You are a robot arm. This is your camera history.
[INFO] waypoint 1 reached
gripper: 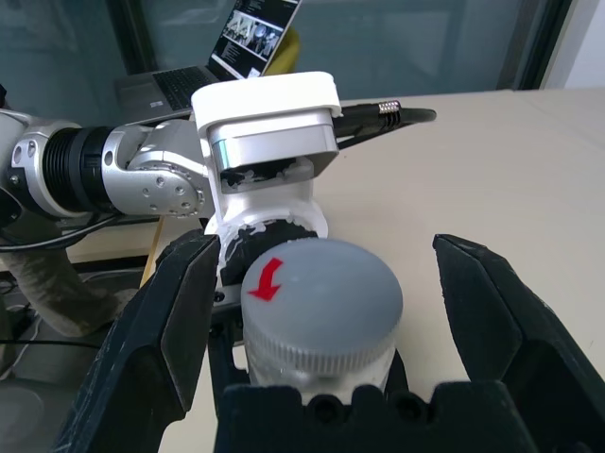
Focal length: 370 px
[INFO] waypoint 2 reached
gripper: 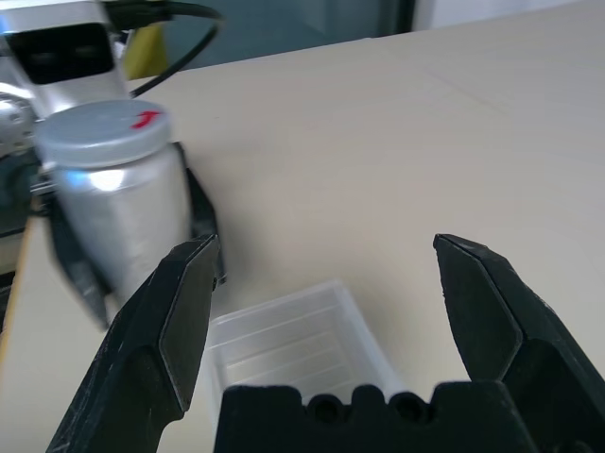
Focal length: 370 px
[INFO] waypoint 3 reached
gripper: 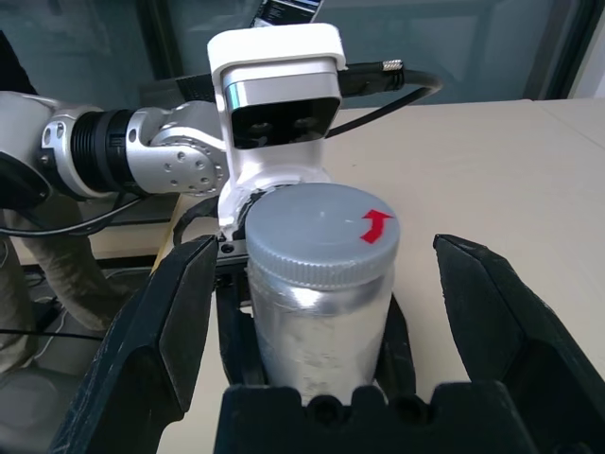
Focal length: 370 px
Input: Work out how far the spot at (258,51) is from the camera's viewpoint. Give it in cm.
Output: 11.9
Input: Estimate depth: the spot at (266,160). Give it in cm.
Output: 16.6
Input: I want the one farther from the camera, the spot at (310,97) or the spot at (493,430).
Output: spot at (310,97)
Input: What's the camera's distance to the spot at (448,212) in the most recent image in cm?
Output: 41.5
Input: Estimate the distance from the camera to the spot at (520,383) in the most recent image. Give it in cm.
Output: 8.0
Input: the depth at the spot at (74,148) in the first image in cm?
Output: 23.0
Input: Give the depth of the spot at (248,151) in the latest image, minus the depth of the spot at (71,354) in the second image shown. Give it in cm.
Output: -9.7
